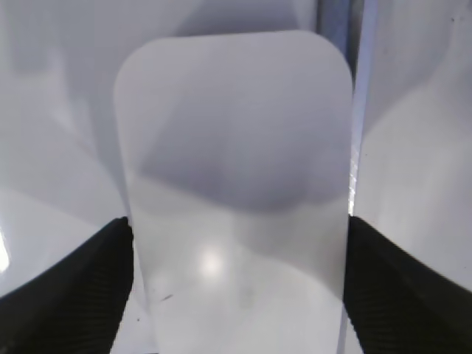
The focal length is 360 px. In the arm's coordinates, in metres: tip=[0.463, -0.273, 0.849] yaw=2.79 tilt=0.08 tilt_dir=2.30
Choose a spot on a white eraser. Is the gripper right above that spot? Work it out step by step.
White eraser: at (236, 185)
Going straight down, the gripper lands at: (234, 239)
Gap right in the image ≈ -0.001 m
Gap up in the image ≈ 0.028 m
Image right, in the arm's axes = (cos(yaw), sin(yaw)) = (cos(2.79), sin(2.79)) = (-0.939, 0.344)
Image up, in the arm's axes = (-sin(yaw), cos(yaw)) = (-0.344, -0.939)
Move = gap right × image right + gap up × image up = -0.001 × (-0.939, 0.344) + 0.028 × (-0.344, -0.939) = (-0.009, -0.027) m
Target = tip + move = (0.463, -0.273) + (-0.009, -0.027) = (0.454, -0.300) m
Distance to move = √((-0.009)² + (-0.027)²) = 0.028 m
Lined up (within 0.02 m)? 0.028 ≥ 0.02, so no
